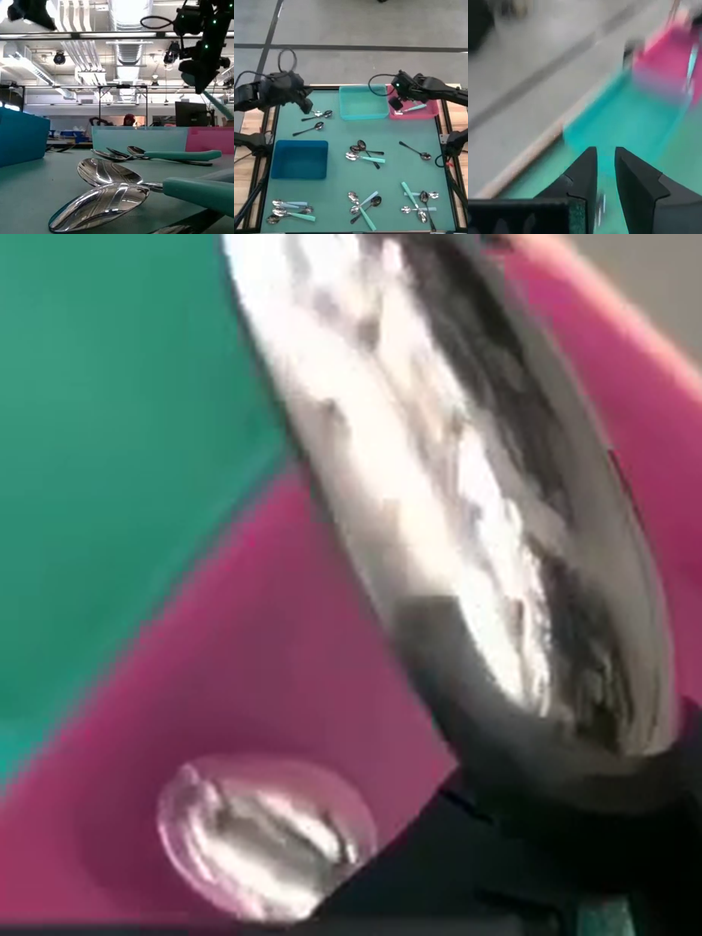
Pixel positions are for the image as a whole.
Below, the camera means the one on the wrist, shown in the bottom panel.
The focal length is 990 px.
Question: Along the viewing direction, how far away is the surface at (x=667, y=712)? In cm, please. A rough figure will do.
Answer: Around 8 centimetres

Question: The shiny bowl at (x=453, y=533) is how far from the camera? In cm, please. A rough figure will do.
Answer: Around 7 centimetres

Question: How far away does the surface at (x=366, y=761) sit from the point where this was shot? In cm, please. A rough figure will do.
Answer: Around 27 centimetres

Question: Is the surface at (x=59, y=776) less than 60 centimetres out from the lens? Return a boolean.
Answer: True

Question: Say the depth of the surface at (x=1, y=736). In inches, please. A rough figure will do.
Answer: Around 10 inches

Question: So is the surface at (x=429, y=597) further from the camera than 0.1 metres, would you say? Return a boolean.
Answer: False

